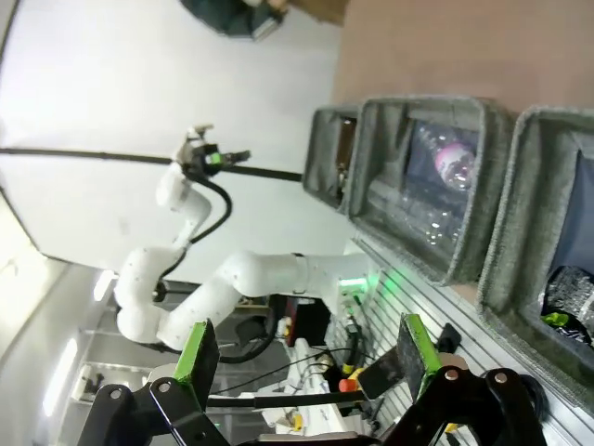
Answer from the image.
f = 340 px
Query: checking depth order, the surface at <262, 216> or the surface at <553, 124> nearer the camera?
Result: The surface at <553, 124>
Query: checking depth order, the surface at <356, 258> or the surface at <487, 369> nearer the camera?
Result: The surface at <487, 369>
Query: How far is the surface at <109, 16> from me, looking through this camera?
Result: 975 mm
